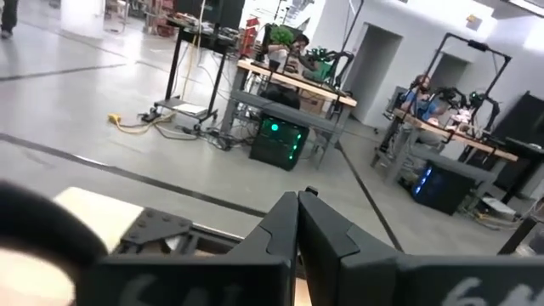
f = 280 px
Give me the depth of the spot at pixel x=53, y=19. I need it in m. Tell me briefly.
The depth is 4.30 meters.

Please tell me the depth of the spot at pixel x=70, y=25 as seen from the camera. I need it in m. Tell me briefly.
It's about 4.12 meters away.

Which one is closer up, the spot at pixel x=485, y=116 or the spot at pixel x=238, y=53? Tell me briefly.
Looks like the spot at pixel x=238, y=53.

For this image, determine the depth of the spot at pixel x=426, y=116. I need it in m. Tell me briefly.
I'd say 3.37 meters.

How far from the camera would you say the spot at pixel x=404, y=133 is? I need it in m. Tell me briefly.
3.44 meters, roughly.

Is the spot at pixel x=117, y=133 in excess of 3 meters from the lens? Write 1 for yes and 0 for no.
0

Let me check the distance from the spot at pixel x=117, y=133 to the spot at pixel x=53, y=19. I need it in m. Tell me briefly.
The distance is about 3.52 meters.

